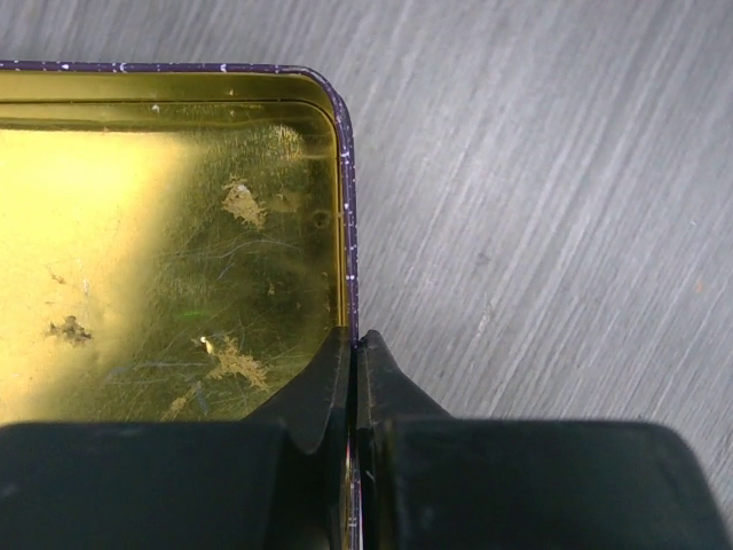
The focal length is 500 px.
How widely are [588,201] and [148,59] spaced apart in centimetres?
15.9

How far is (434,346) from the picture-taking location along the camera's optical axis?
0.185 meters

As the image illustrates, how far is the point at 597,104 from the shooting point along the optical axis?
176 mm

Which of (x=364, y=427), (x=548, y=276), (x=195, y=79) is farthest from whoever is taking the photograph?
(x=548, y=276)

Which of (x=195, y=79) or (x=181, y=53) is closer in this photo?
(x=195, y=79)

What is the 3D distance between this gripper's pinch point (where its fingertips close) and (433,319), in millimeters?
45

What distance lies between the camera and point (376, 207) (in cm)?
17.5

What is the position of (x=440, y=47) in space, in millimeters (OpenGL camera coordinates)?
(25, 77, -168)

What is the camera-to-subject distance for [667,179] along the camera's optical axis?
7.23 inches

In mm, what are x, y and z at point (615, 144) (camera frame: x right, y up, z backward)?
(90, 47, -179)

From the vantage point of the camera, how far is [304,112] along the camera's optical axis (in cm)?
15.3

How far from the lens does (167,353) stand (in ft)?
0.543

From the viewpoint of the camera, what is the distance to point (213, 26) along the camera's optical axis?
0.523ft

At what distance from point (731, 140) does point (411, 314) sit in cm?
13.5

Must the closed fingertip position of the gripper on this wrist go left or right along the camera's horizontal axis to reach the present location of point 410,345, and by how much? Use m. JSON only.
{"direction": "right", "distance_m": 0.020}

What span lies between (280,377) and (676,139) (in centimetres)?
16.7

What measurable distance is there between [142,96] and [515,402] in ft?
0.551

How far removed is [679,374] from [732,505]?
0.069 meters

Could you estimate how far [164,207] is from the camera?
0.518 feet

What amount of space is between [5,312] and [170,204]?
66mm

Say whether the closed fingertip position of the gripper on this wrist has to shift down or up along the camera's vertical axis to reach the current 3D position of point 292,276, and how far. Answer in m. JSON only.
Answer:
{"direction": "up", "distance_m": 0.019}

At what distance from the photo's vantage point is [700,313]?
194 mm

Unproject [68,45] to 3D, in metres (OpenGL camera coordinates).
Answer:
(-0.095, 0.073, -0.156)

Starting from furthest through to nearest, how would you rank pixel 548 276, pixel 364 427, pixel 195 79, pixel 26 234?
pixel 548 276, pixel 26 234, pixel 195 79, pixel 364 427

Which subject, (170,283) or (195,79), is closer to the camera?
(195,79)

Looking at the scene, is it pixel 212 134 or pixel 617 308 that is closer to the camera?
pixel 212 134

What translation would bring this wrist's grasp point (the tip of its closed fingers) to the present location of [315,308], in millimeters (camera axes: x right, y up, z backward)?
(-13, 9, -17)
